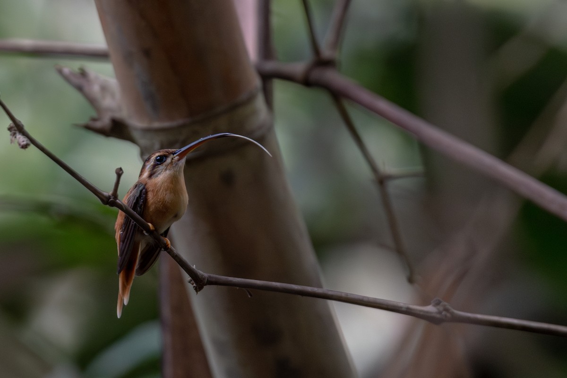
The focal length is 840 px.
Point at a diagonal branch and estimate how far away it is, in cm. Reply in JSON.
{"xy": [364, 152], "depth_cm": 45.8}
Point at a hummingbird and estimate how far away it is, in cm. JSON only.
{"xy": [155, 210], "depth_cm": 33.1}
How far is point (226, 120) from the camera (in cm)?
33.6
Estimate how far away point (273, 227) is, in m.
0.346
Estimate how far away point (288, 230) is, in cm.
35.2
